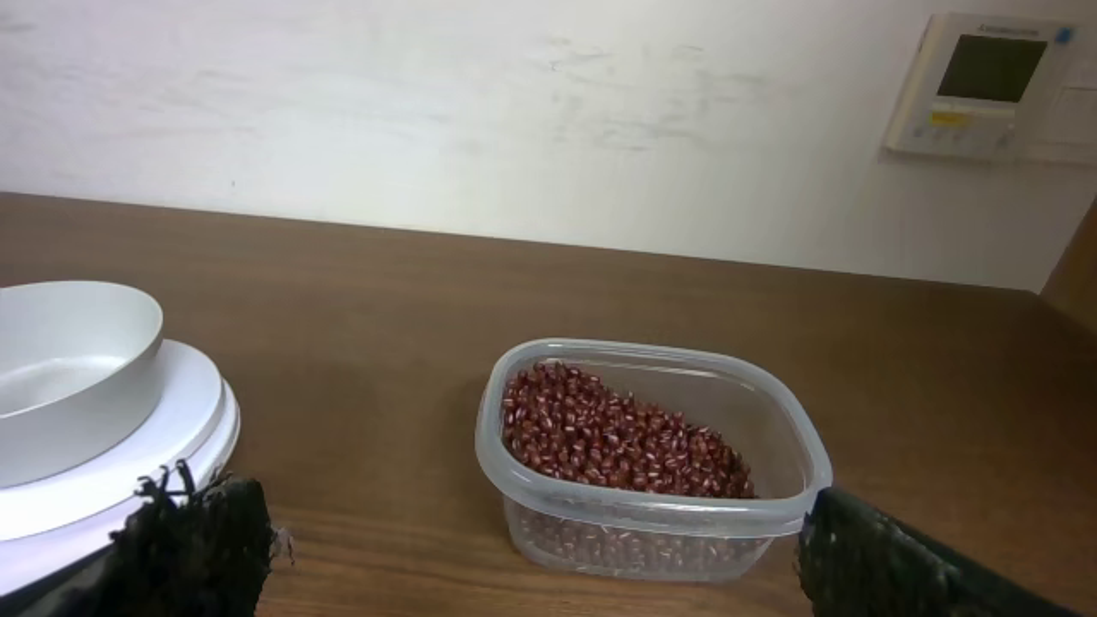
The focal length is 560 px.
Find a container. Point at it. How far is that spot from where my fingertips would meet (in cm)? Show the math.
Where the fingertips would meet: pixel (542, 511), depth ≈ 9.5 cm
Container: pixel (626, 533), depth ≈ 24.3 cm
Ahead = object depth − fingertip depth = 24.3 − 9.5 = 14.8 cm
Right of the fingertips ≈ 3.6 cm
Down from the fingertips ≈ 6.4 cm
Straight-line distance = √(ahead² + right² + down²) = √(14.8² + 3.6² + 6.4²) = 16.5 cm
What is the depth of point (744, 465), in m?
0.28
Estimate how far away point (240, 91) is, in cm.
56.5
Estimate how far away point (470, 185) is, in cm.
60.6
